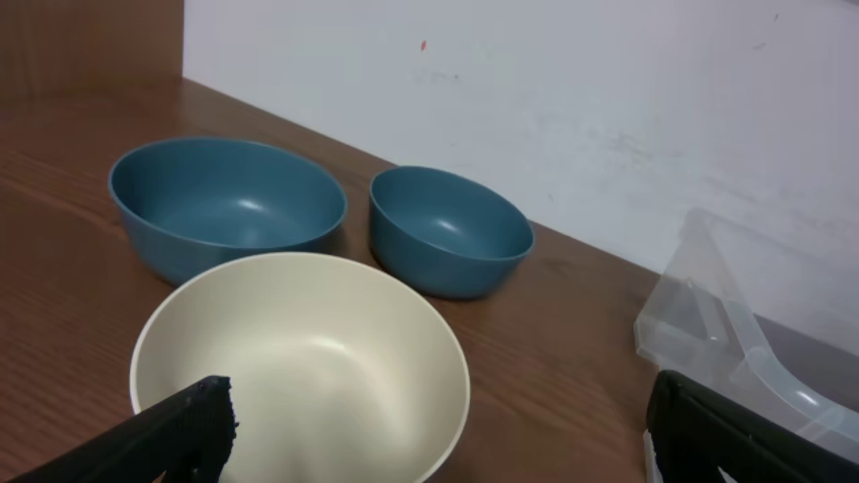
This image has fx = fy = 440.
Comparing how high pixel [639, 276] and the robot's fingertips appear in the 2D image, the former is higher.
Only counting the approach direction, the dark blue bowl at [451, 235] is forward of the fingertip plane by 37.5 cm.
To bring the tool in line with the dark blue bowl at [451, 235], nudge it right.
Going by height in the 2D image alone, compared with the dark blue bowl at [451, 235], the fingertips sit lower.
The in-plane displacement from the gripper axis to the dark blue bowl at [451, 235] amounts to 2.1 cm right and 13.7 cm down.
